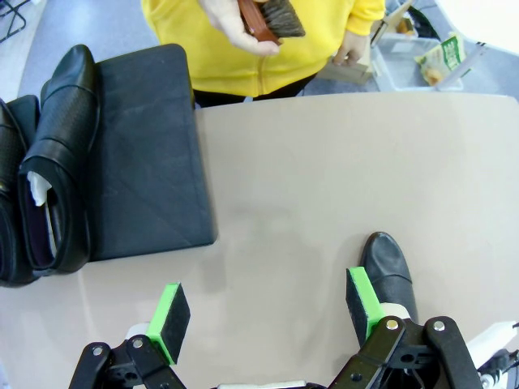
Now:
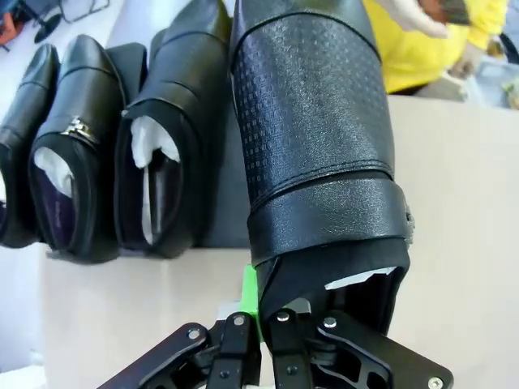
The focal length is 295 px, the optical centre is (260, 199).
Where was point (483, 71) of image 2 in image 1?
[393, 48]
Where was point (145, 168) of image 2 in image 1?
[45, 204]
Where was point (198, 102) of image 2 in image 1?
[69, 152]
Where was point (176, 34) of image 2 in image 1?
[54, 88]
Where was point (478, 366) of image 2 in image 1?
hidden
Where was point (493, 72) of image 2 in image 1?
[403, 48]
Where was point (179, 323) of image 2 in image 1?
[101, 326]
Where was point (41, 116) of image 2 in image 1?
out of view
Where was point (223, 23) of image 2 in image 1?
[90, 73]
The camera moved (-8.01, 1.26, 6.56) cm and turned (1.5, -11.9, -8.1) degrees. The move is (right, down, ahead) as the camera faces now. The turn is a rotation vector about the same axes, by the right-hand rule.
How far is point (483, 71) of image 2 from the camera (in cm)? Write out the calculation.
In image 1: (393, 48)
Lens distortion: too large to triangulate
Depth ≈ 120.8 cm
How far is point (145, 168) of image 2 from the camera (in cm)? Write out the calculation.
In image 1: (45, 204)
Lens distortion: too large to triangulate
Depth ≈ 25.5 cm
